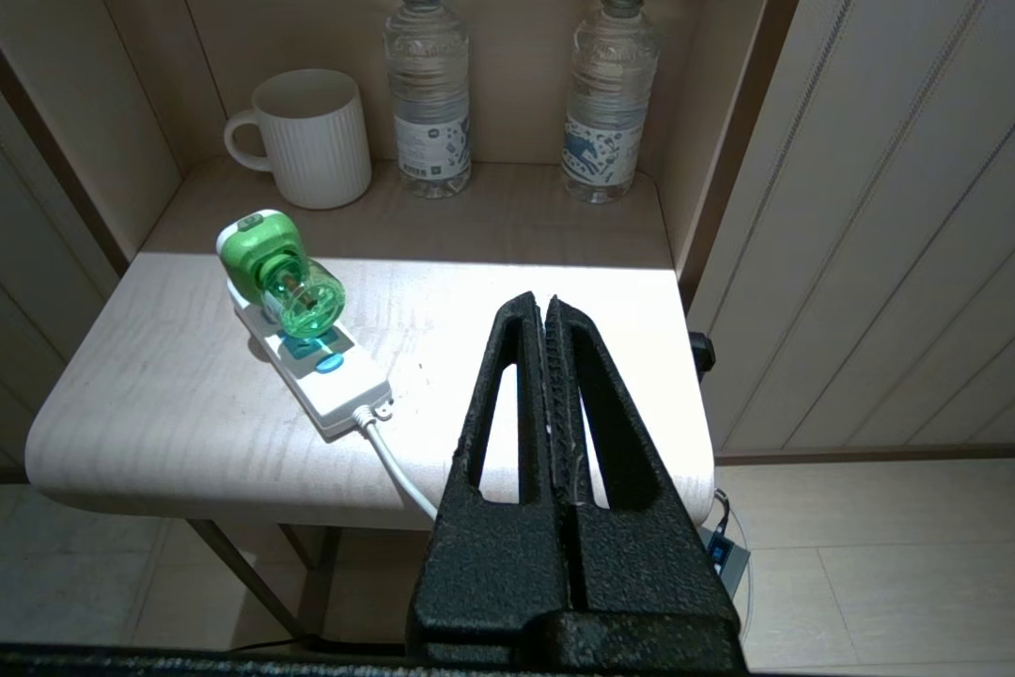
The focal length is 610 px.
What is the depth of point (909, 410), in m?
0.977
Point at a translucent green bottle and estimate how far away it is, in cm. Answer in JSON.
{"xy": [285, 283], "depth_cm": 40.9}
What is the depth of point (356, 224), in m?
0.567
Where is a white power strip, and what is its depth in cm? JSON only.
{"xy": [335, 377], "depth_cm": 42.8}
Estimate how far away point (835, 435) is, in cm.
102.0
